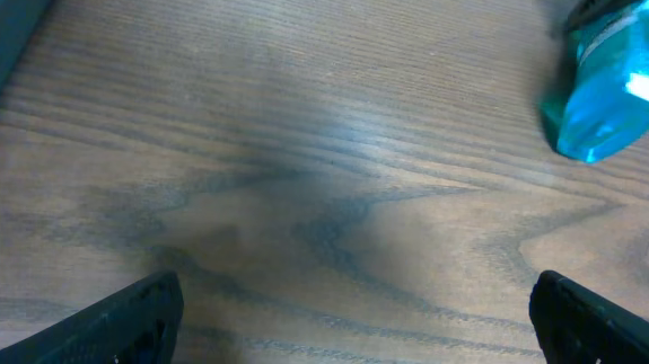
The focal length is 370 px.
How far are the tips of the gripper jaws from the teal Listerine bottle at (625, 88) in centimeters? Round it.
20 cm.
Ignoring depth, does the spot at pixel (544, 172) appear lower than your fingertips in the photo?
No.
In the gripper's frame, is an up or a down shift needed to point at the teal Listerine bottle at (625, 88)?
Up.
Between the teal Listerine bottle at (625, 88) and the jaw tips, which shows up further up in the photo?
The teal Listerine bottle at (625, 88).
